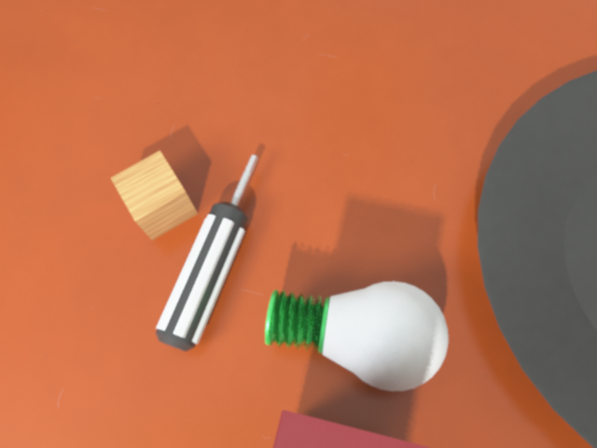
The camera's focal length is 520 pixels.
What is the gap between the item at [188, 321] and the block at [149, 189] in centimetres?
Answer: about 0.9 centimetres
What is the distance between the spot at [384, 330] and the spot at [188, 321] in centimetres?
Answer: about 9.1 centimetres
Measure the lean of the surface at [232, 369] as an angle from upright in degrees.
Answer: about 90 deg
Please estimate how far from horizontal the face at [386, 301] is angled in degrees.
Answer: about 30 deg
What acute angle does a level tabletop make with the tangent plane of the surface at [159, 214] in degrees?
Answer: about 90 deg
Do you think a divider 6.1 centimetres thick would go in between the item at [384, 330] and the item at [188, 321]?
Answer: no
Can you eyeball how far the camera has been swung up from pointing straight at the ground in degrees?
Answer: about 22 deg
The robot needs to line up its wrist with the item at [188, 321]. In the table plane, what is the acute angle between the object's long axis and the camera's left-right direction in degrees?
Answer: about 70 deg
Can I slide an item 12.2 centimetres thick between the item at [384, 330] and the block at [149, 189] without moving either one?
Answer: no
